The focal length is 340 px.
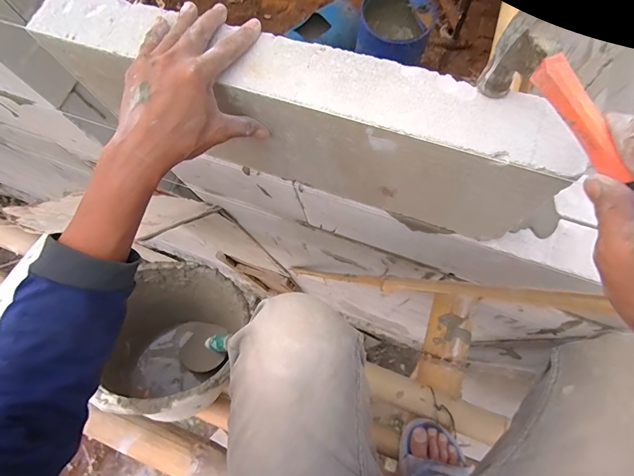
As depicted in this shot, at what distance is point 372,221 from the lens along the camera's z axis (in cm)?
56.5

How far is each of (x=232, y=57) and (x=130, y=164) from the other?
0.143 metres

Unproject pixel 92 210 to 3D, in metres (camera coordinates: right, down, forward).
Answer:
(-0.192, -0.024, 0.300)

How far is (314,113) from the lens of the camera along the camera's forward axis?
33.4 centimetres

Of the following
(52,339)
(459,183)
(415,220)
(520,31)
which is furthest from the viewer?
(415,220)

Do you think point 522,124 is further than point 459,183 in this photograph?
No

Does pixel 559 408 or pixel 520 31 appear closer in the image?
pixel 520 31

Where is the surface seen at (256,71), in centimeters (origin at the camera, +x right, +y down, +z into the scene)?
(-6.1, -16.7, 34.3)

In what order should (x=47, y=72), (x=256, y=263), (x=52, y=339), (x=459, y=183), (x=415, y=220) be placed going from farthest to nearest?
1. (x=256, y=263)
2. (x=47, y=72)
3. (x=415, y=220)
4. (x=459, y=183)
5. (x=52, y=339)

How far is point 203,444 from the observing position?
68.1 centimetres

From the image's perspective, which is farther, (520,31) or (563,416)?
(563,416)

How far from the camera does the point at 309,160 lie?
0.444m

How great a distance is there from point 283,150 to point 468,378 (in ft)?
7.360

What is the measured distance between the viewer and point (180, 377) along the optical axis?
71.9 centimetres

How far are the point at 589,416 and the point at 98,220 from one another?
49.6 cm

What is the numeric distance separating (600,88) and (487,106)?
2018mm

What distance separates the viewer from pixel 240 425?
0.353 metres

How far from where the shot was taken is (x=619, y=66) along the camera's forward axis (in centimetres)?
162.7

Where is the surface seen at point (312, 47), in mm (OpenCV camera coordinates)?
(-4, -194, 345)

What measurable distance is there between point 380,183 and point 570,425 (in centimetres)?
32.2

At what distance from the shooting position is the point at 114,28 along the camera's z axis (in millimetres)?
378

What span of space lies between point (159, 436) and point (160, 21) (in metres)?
0.716

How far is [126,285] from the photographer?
33.3 cm
